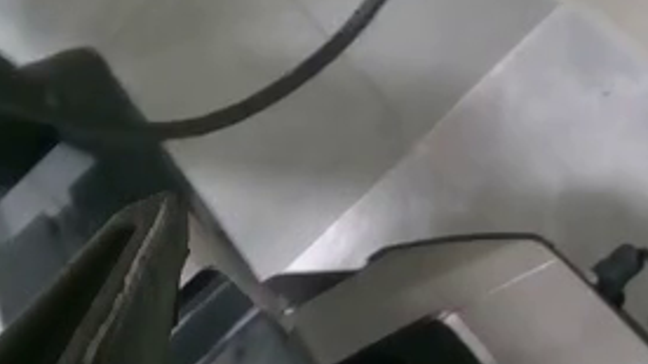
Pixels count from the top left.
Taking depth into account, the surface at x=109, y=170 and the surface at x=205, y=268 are 122 mm apart.
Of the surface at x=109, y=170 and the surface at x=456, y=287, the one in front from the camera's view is the surface at x=109, y=170.
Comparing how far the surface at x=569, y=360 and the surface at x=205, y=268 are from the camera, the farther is the surface at x=569, y=360.
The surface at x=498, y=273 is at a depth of 636 mm.
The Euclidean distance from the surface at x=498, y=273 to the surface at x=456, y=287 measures 38 mm.
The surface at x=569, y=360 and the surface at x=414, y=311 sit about 138 mm from each other.
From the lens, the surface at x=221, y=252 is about 503 mm away.
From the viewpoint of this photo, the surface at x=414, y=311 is 652 mm away.
